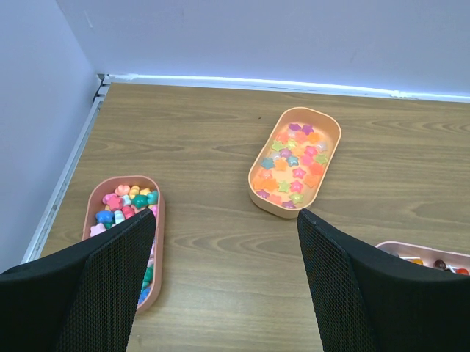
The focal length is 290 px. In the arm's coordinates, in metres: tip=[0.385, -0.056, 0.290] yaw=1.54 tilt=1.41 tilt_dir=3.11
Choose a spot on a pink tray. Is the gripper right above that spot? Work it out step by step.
Pink tray: pixel (106, 187)
Spot straight below the gripper: (232, 298)
Gap right in the picture: about -0.188 m
Gap up in the picture: about 0.149 m
Picture right, in the arm's axes = (cos(yaw), sin(yaw)) = (cos(1.54), sin(1.54)) = (0.031, 1.000)
Picture up, in the arm's axes = (-sin(yaw), cos(yaw)) = (-1.000, 0.031)
Move = gap right * picture right + gap up * picture up = -0.188 * (0.031, 1.000) + 0.149 * (-1.000, 0.031) = (-0.155, -0.183) m
Goal = tip + move = (0.385, -0.056) + (-0.155, -0.183) = (0.230, -0.239) m
Length of the move = sqrt((-0.155)^2 + (-0.183)^2) = 0.240 m
Lined up (within 0.02 m)? 0.240 >= 0.02, so no
